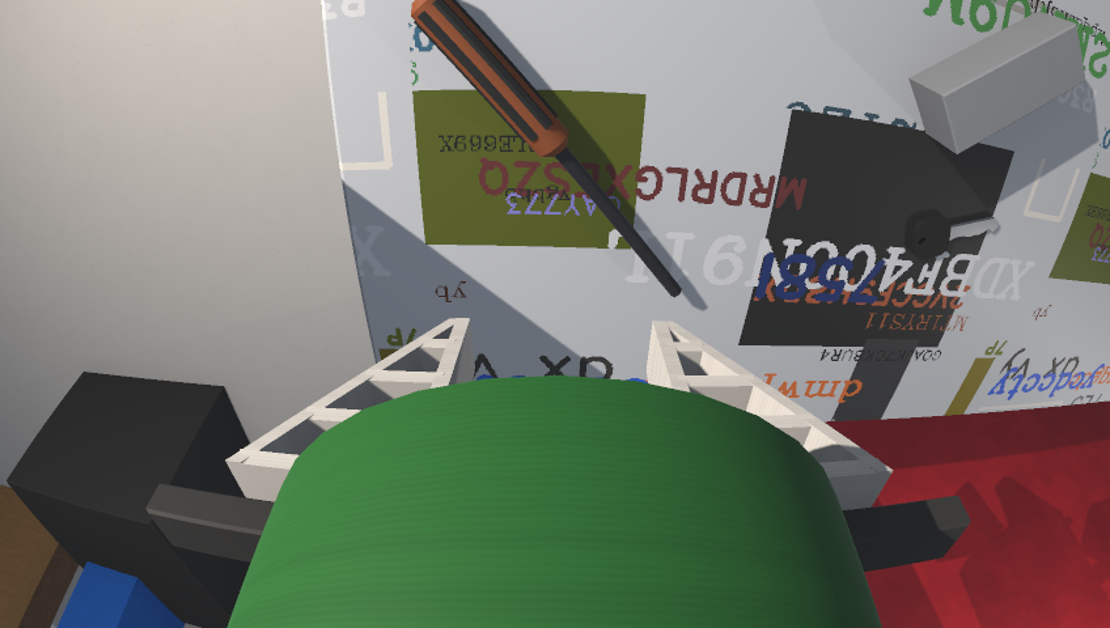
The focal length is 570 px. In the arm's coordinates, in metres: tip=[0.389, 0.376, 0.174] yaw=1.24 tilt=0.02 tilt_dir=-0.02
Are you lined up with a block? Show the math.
Block: pixel (999, 80)
Where the gripper would land: (561, 155)
Gap right in the picture ≈ 0.160 m
Gap up in the picture ≈ 0.050 m
Picture right, in the arm's axes = (cos(yaw), sin(yaw)) = (cos(1.24), sin(1.24)) = (0.325, 0.946)
Picture up, in the arm's axes = (-sin(yaw), cos(yaw)) = (-0.946, 0.325)
Move = gap right * picture right + gap up * picture up = 0.160 * (0.325, 0.946) + 0.050 * (-0.946, 0.325) = (0.005, 0.168) m
Goal = tip + move = (0.389, 0.376) + (0.005, 0.168) = (0.394, 0.544) m
Distance to move = sqrt(0.005^2 + 0.168^2) = 0.168 m
Lined up (within 0.02 m)? 0.168 >= 0.02, so no
